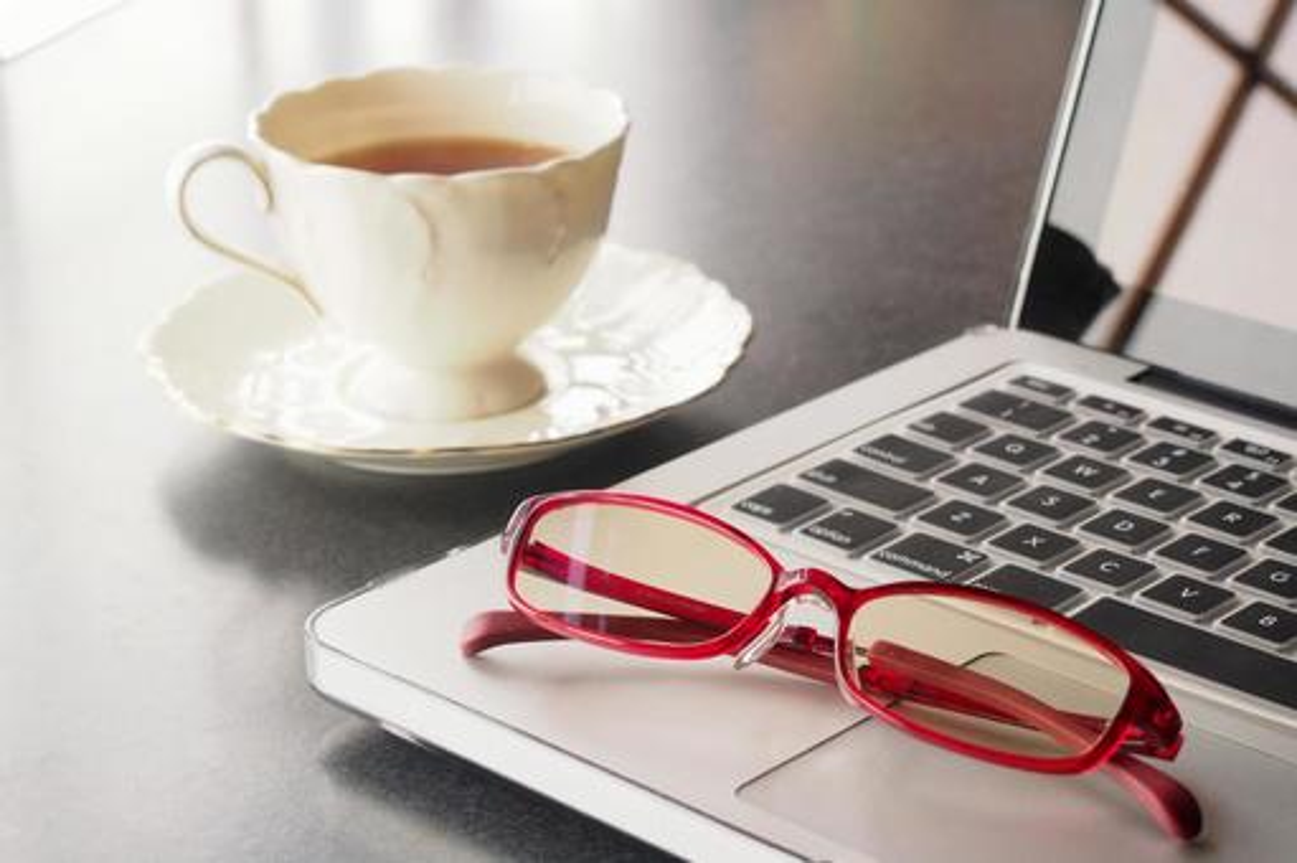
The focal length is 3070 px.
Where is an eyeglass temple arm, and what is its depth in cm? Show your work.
Position in the image: (1036, 717)
Opposite edges: (871, 645), (1201, 813)
Apparent size = √((1201 − 871)² + (813 − 645)²) = 370 px
Actual size ≈ 6.8 cm
Depth = focal length × actual size ÷ apparent size = 3070 × 6.8 ÷ 370 = 56.4 cm
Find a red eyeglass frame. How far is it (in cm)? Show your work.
Position in the image: (808, 653)
Opposite edges: (503, 552), (1178, 750)
Apparent size = √((1178 − 503)² + (750 − 552)²) = 703 px
Actual size ≈ 12.8 cm
Depth = focal length × actual size ÷ apparent size = 3070 × 12.8 ÷ 703 = 55.9 cm
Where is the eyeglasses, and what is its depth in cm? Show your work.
Position in the image: (869, 651)
Opposite edges: (503, 539), (1178, 737)
Apparent size = √((1178 − 503)² + (737 − 539)²) = 703 px
Actual size ≈ 13.5 cm
Depth = focal length × actual size ÷ apparent size = 3070 × 13.5 ÷ 703 = 59.0 cm
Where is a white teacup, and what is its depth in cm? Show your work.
Position in the image: (432, 227)
Opposite edges: (173, 201), (595, 242)
Apparent size = √((595 − 173)² + (242 − 201)²) = 424 px
Actual size ≈ 10.0 cm
Depth = focal length × actual size ÷ apparent size = 3070 × 10.0 ÷ 424 = 72.4 cm
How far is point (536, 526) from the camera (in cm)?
60.9
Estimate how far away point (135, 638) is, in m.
0.647
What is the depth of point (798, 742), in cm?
57.3
